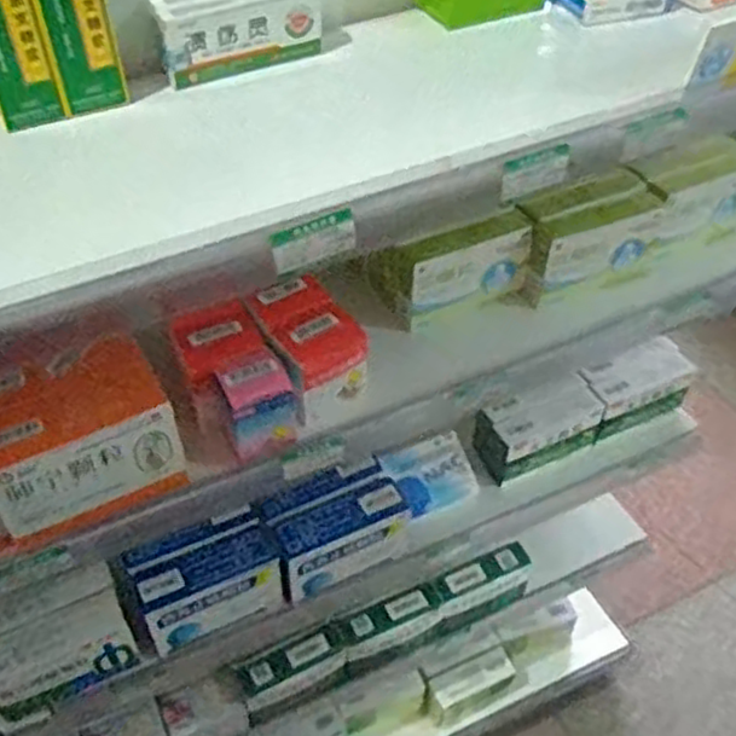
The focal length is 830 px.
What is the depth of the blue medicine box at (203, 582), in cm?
90.3
